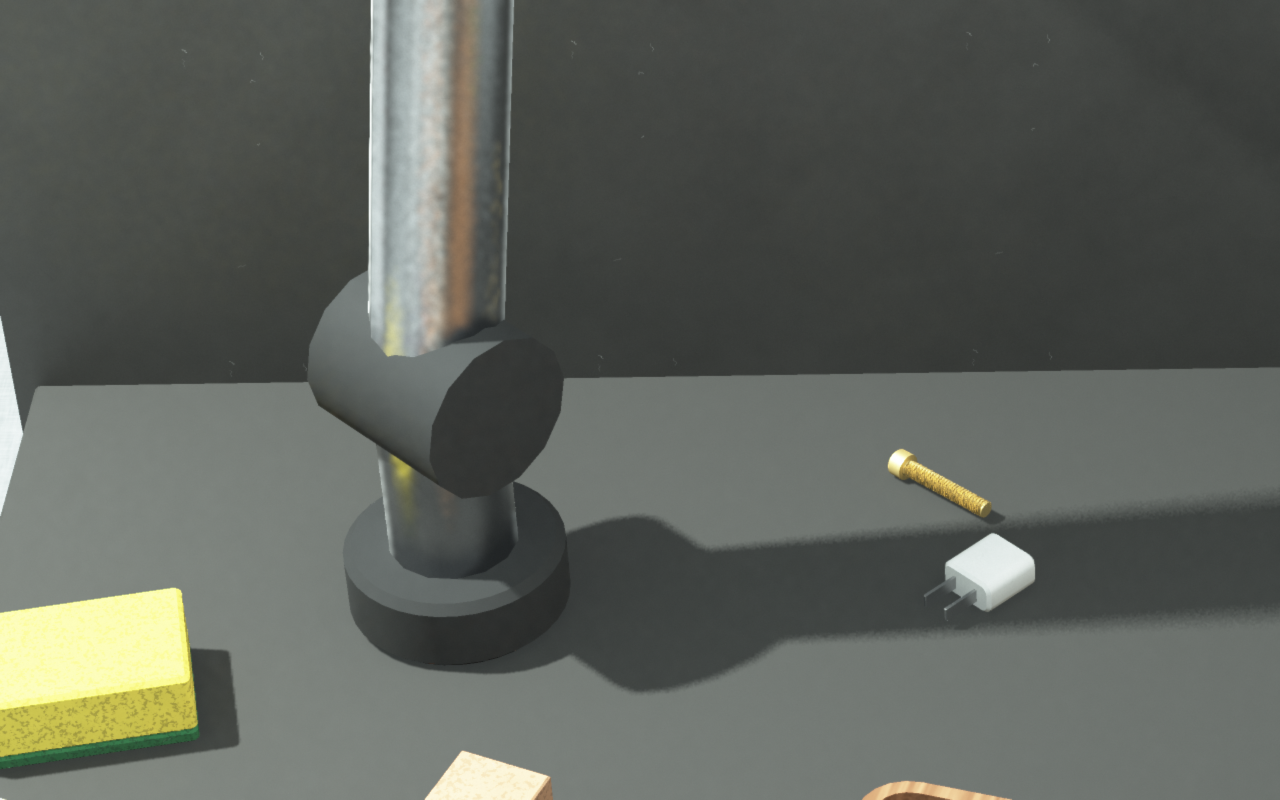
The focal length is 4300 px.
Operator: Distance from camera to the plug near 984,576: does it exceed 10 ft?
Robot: no
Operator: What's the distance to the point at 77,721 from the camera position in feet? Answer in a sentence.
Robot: The photo places the point at 77,721 at a depth of 6.0 ft.
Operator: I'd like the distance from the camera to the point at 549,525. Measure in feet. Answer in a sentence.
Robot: From the viewpoint of this photo, the point at 549,525 is 6.2 ft away.
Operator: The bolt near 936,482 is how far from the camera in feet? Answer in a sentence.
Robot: The depth at the bolt near 936,482 is 6.3 ft.
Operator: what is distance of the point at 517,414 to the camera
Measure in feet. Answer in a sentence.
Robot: The camera is separated from the point at 517,414 by 5.9 ft.
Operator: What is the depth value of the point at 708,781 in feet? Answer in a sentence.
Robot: The point at 708,781 has a depth from the camera of 5.9 ft.
